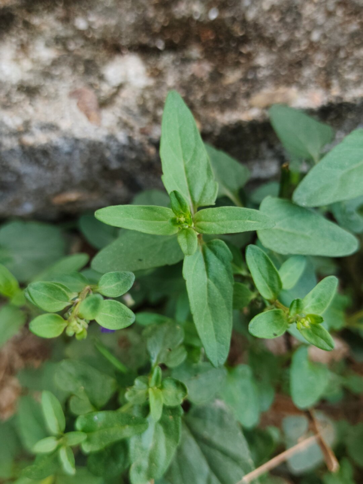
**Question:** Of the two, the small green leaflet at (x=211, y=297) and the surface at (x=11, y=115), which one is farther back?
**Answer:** the surface at (x=11, y=115)

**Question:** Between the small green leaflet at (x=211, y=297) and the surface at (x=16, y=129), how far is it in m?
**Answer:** approximately 0.080 m

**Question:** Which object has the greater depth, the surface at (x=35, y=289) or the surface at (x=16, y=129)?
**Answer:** the surface at (x=16, y=129)

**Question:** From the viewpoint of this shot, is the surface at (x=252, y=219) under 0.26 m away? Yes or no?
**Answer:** yes

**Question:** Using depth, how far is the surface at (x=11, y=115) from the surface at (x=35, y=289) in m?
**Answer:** approximately 0.063 m

